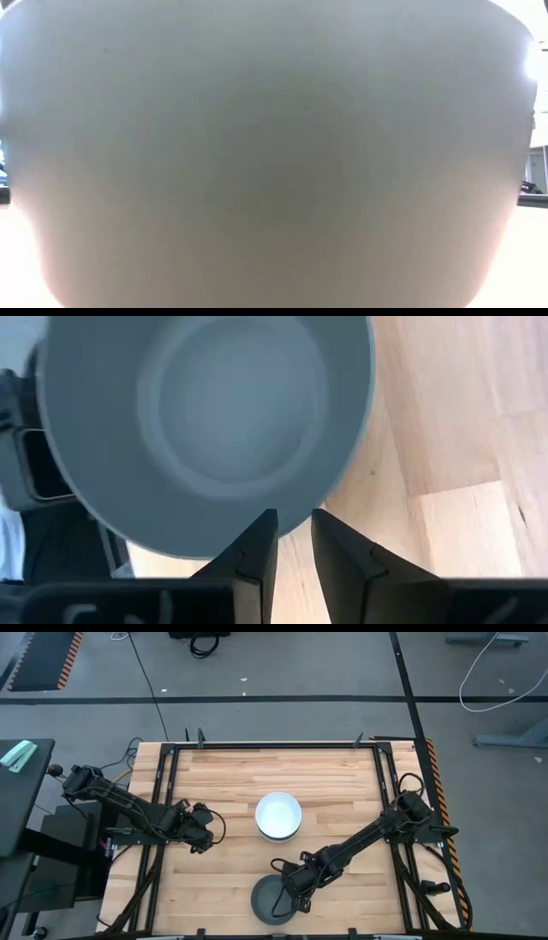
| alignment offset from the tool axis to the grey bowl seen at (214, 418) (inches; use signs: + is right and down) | -1.8, -1.0 |
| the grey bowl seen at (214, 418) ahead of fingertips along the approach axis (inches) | 3.1 |
